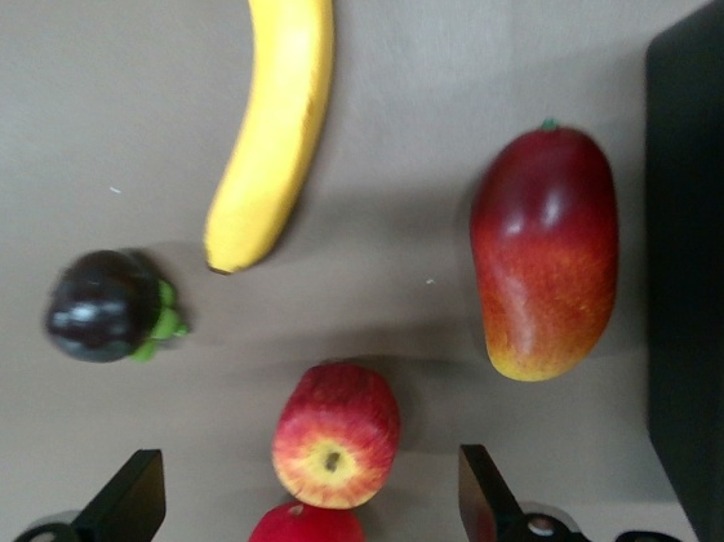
Input: Tell me the distance between the camera and the point at (164, 380). Use inches. No need to be exact.
Output: 13
Input: Which lies at a shorter distance from the camera: the point at (636, 260) or the point at (14, 521)?
Output: point at (636, 260)
Input: how far is the point at (14, 521) from the point at (694, 140) in real life
Use inches. No need to be exact.
Output: 20
Input: Compute the depth of the point at (538, 147) in camera coordinates. Use inches. No need to be exact.
Output: 8
Input: Okay, the point at (694, 140) versus the point at (359, 432): which one's closer to the camera?
Output: point at (694, 140)
